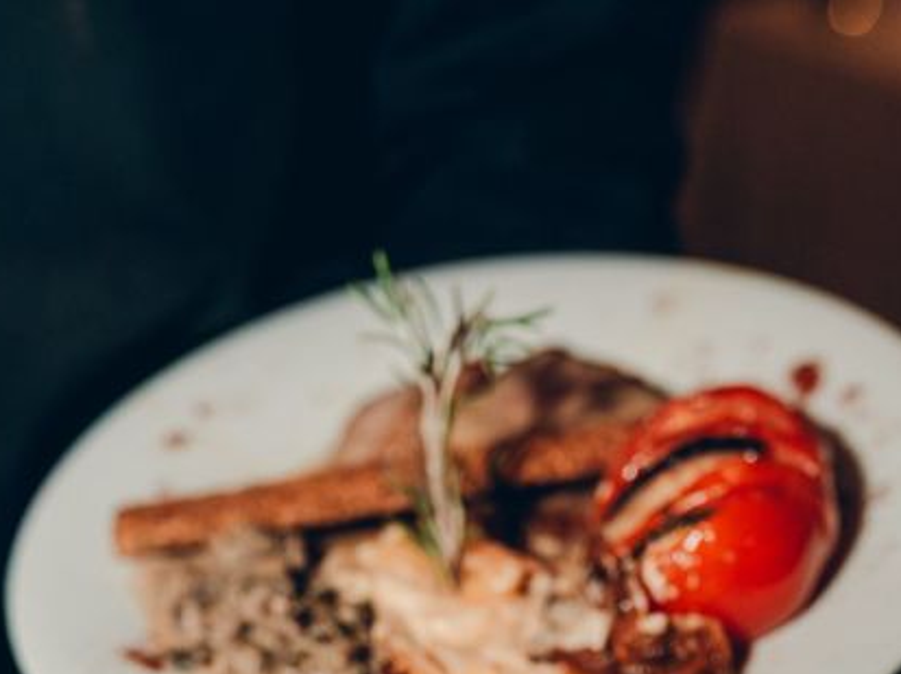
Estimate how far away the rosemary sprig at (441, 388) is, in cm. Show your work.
Endpoints: (545, 308), (451, 581)
True size ≈ 7.7 cm
Apparent size = √((545 − 451)² + (581 − 308)²) = 289 px
Focal length ≈ 1830 px
Depth = focal length × true size / apparent size = 1830 × 7.7 / 289 = 48.8 cm
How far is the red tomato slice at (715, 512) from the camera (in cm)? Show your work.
Endpoints: (741, 384), (742, 641)
True size ≈ 6.6 cm
Apparent size = √((742 − 741)² + (641 − 384)²) = 257 px
Depth = focal length × true size / apparent size = 1830 × 6.6 / 257 = 47.0 cm
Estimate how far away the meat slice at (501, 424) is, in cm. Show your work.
Endpoints: (119, 509), (660, 403)
True size ≈ 16.0 cm
Apparent size = √((660 − 119)² + (509 − 403)²) = 551 px
Depth = focal length × true size / apparent size = 1830 × 16.0 / 551 = 53.1 cm
